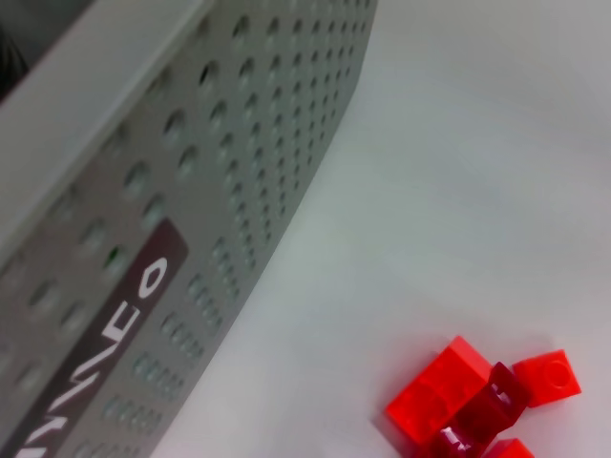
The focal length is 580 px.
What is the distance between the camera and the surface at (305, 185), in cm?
21.5 centimeters
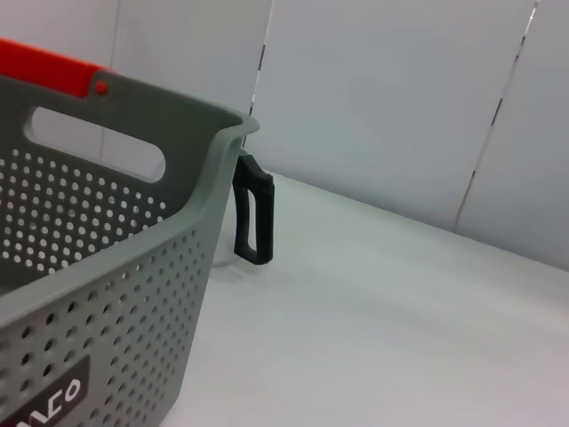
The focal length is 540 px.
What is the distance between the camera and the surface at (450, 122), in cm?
85.0 centimeters
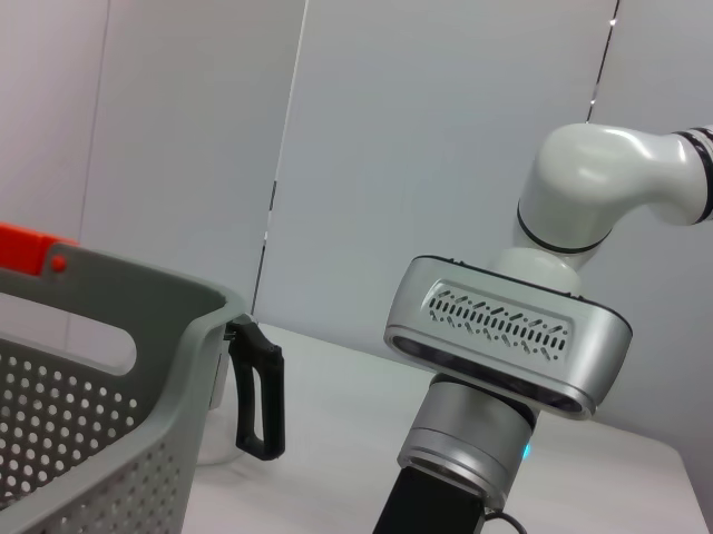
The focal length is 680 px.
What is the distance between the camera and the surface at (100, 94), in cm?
59.1 centimeters
